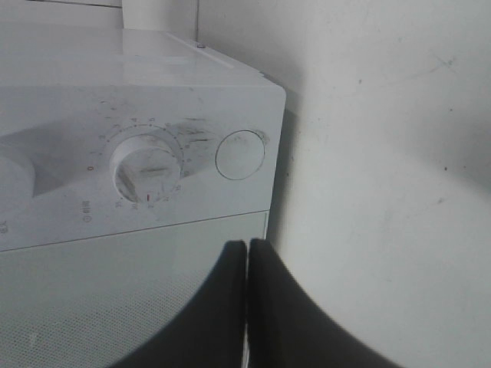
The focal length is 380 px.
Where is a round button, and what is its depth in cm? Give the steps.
Pixel: (239, 156)
Opposite edges: (215, 155), (265, 155)
Size in pixels = 265 − 215 = 50 px
Real size ≈ 3.5 cm
Depth = focal length × real size ÷ size in pixels = 380 × 3.5 ÷ 50 = 26.6 cm
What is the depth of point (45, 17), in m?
0.873
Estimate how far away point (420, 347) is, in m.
0.183
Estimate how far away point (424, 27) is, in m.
0.170
